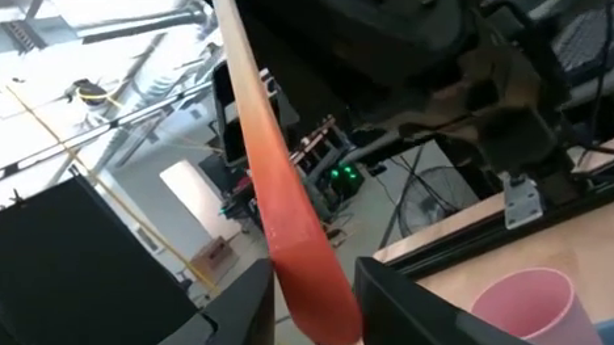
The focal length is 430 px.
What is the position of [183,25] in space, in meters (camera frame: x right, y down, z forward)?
(-1.426, -1.676, 4.844)

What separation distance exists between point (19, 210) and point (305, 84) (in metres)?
2.308

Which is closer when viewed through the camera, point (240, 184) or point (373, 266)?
point (373, 266)

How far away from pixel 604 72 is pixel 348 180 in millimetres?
4679

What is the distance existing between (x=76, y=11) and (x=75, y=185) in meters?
2.132

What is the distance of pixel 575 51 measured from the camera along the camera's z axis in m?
0.855

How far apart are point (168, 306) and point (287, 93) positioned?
2.488 m

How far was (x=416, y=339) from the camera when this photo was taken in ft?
0.232

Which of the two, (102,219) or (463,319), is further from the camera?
(102,219)

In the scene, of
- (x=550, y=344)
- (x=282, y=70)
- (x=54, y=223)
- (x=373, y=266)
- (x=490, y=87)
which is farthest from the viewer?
(x=54, y=223)

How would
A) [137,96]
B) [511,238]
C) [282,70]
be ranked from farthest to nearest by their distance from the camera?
[137,96], [511,238], [282,70]

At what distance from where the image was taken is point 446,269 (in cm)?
68.5

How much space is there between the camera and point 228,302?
0.077m

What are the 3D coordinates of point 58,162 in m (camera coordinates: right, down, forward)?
(-2.402, -0.105, 3.908)

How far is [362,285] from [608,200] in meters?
0.594

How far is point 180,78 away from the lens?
5055 millimetres

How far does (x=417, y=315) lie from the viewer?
0.240 ft

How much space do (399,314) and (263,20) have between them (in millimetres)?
95

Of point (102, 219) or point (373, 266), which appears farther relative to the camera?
point (102, 219)

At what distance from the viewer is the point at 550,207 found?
60.8 centimetres

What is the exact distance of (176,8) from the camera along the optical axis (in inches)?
183.46

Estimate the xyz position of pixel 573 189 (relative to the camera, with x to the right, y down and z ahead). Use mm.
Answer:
(350, 24, 587)

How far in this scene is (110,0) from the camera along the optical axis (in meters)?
3.865
